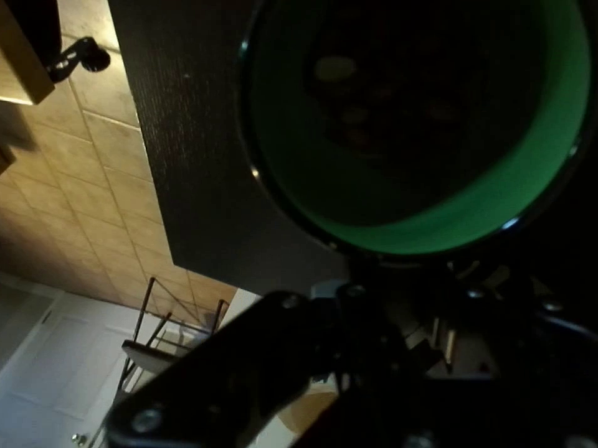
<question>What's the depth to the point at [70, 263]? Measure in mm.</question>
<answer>3210 millimetres</answer>
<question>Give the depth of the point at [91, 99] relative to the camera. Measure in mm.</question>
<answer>1657 millimetres</answer>
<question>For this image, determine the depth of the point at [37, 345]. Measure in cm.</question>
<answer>356.2 centimetres</answer>
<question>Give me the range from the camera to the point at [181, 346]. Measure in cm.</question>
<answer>319.7 centimetres</answer>
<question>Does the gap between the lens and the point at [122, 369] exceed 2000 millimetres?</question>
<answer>Yes</answer>
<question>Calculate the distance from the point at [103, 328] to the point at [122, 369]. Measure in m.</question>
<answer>0.412 metres</answer>
